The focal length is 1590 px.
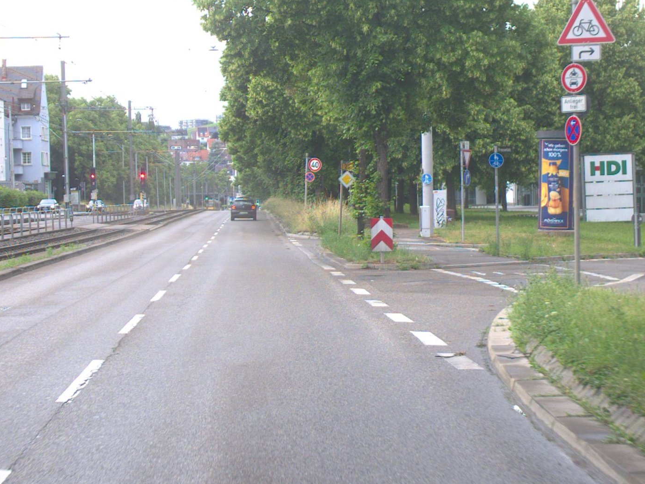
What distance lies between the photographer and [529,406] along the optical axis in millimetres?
12245

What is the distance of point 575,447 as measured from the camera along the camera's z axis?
10.2 m

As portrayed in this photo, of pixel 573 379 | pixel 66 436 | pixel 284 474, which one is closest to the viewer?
pixel 284 474

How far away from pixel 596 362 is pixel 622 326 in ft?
7.09

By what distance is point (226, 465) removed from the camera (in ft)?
30.9

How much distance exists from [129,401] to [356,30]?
2629 cm

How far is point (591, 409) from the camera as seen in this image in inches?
438

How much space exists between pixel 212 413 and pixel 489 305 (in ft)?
41.6

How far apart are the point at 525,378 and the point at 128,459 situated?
4485 millimetres

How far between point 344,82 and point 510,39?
4.79 meters

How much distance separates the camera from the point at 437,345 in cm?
1701

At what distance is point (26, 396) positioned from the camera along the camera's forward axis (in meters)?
12.4

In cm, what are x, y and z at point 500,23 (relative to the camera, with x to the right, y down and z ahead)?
(418, -511, 3758)

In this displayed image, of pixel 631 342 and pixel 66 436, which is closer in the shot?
pixel 66 436

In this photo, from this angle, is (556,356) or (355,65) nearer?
(556,356)

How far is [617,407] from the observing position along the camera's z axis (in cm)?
1069

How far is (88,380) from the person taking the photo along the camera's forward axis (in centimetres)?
1349

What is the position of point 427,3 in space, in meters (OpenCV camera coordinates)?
(2.49, -5.63, 37.95)

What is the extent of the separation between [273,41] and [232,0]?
57.5 inches

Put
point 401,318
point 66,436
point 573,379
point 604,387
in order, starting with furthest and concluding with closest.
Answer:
1. point 401,318
2. point 573,379
3. point 604,387
4. point 66,436

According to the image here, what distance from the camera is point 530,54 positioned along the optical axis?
37.8 metres

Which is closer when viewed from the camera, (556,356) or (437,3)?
(556,356)

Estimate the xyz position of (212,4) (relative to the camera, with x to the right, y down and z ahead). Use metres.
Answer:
(-2.69, -5.74, 38.72)
